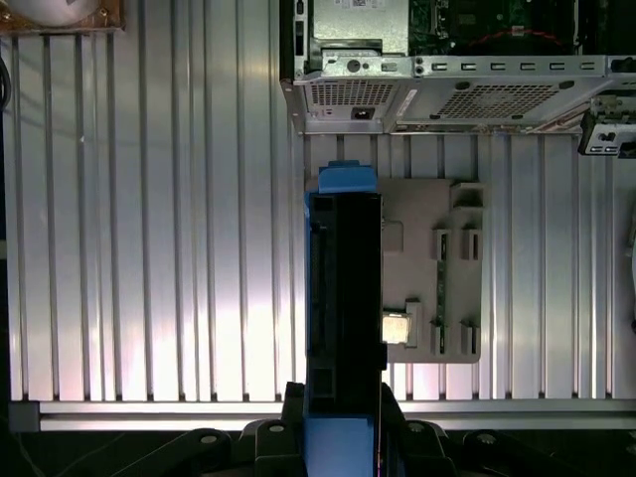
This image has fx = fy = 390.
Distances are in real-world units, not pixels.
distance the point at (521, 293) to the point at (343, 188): 42.5 centimetres
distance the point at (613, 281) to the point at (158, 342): 55.5 centimetres
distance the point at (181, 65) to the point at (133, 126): 9.4 centimetres
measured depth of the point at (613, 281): 46.6 centimetres
